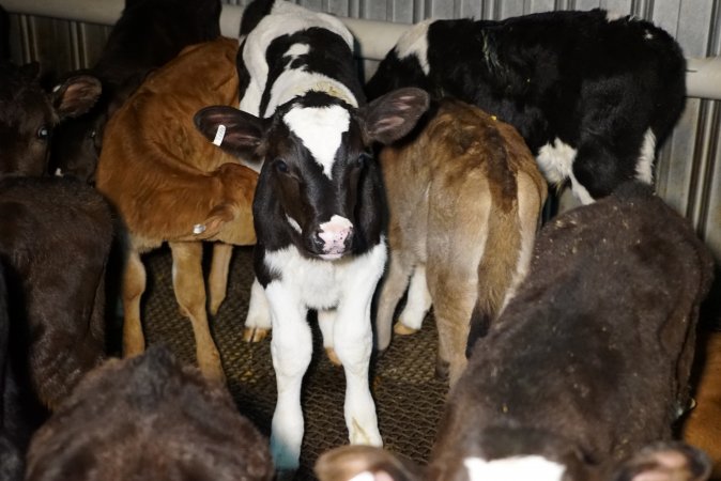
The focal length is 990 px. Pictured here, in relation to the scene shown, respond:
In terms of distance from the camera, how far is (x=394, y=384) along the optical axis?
5.68m

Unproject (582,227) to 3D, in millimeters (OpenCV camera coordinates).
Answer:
(908, -55, 4062)

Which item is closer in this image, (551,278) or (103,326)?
(551,278)

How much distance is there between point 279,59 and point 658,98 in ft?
7.11

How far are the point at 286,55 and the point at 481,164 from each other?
4.58 feet

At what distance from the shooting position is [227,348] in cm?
609

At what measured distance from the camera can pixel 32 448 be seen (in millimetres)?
2516

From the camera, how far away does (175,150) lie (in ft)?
20.1

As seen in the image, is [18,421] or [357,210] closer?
[18,421]

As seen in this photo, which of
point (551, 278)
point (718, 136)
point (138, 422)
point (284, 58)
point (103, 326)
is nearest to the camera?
point (138, 422)

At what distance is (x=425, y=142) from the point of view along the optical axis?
529 cm

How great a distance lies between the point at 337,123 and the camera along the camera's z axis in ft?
15.0

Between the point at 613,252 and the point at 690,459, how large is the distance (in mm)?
1241

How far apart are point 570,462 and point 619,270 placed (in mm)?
1131

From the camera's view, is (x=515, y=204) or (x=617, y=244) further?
(x=515, y=204)

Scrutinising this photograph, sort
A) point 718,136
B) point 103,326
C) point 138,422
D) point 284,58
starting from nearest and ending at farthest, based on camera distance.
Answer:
point 138,422
point 103,326
point 284,58
point 718,136

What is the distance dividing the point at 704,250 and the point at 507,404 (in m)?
1.54

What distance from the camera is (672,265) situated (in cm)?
390

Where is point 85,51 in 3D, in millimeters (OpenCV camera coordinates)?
(-2531, -1735, 9125)

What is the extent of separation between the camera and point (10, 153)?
5.85 m

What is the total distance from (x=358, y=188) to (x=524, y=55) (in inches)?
70.7

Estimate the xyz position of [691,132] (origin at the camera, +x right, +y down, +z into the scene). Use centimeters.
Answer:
(223, -73, 670)

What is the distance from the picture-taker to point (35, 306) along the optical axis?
415cm
